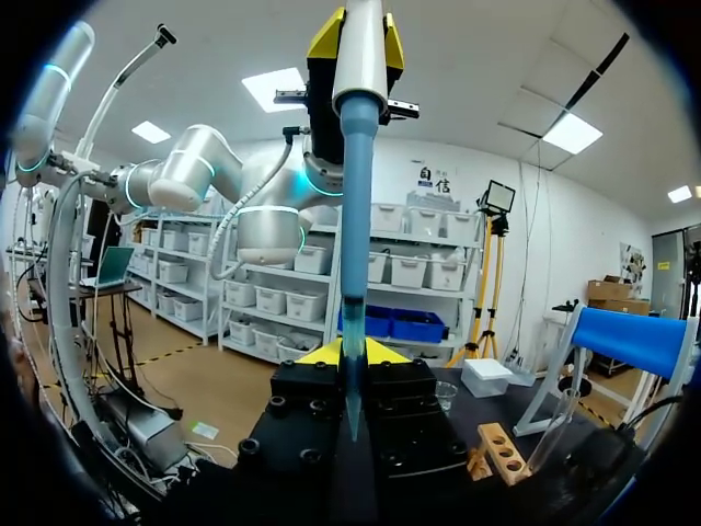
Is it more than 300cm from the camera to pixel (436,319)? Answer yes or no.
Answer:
No.
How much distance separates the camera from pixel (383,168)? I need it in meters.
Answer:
About 2.45m.
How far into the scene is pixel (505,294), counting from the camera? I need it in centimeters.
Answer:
About 212cm.
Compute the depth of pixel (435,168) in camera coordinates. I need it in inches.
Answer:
About 93in.
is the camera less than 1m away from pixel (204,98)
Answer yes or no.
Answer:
No.
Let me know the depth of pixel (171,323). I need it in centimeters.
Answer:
About 222cm.
